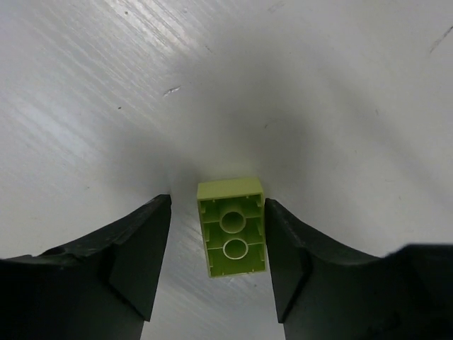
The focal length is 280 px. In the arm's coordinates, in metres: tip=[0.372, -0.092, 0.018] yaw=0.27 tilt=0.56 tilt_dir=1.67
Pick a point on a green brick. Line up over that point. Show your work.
Green brick: pixel (230, 203)
Going straight down, the gripper lands at: (215, 203)
Offset right in the image ≈ 0.006 m
Offset up in the image ≈ 0.004 m
Image right, in the arm's axes = (cos(yaw), sin(yaw)) = (cos(0.27), sin(0.27)) = (0.964, 0.267)
Image up, in the arm's axes = (-sin(yaw), cos(yaw)) = (-0.267, 0.964)
Move = offset right × image right + offset up × image up = 0.006 × (0.964, 0.267) + 0.004 × (-0.267, 0.964) = (0.005, 0.005) m
Target = tip + move = (0.372, -0.092) + (0.005, 0.005) = (0.377, -0.087) m
Length of the move = √(0.005² + 0.005²) = 0.007 m
Lined up to begin with (within 0.02 m)? 0.007 < 0.02, so yes
